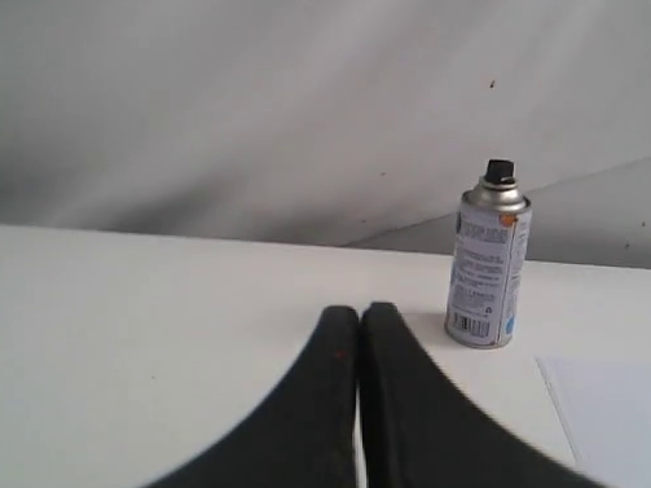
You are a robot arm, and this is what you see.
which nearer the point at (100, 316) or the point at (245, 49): point at (100, 316)
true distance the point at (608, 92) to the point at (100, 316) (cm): 58.1
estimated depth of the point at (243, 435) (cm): 7.6
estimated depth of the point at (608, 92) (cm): 69.9
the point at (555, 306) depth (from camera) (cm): 63.0
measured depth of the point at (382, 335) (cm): 10.7
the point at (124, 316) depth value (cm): 59.1
